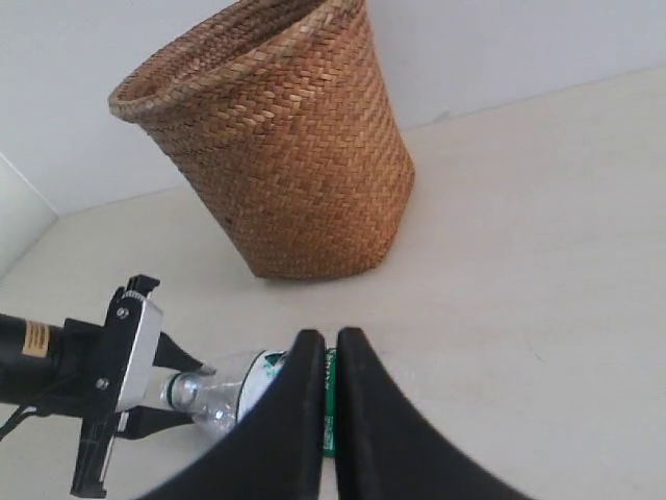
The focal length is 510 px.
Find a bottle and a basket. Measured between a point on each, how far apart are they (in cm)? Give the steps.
Bottle: at (224, 391), depth ≈ 43.5 cm
Basket: at (282, 156), depth ≈ 43.0 cm
Gap in the image plane ≈ 20.4 cm
Depth gap = 43.5 - 43.0 = 0.5 cm
Distance = √(gap in the image plane² + depth gap²) = √(20.4² + 0.5²) = 20.4 cm
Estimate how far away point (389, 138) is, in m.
0.498
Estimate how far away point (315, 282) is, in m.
0.542
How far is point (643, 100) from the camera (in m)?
0.532
